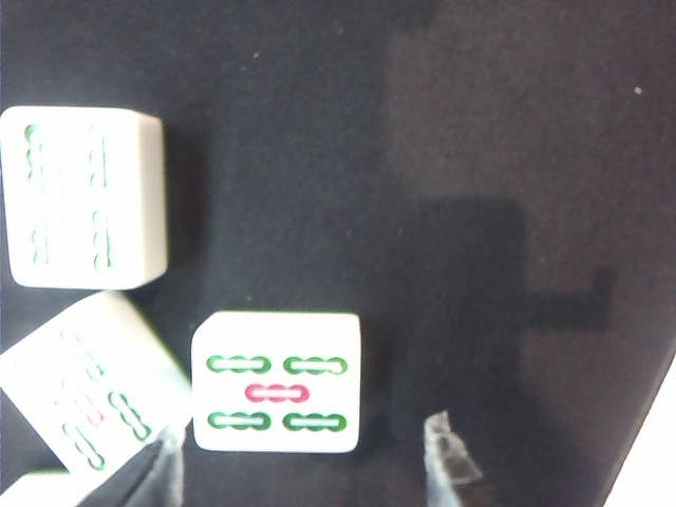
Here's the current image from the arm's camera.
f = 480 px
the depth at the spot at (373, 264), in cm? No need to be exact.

around 15 cm

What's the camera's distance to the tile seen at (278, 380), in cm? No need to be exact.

around 13 cm

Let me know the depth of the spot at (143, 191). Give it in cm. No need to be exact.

around 13 cm

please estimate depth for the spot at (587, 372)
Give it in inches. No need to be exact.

around 6 in

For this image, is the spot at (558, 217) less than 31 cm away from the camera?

yep

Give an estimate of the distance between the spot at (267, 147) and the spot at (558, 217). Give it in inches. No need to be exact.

around 3 in

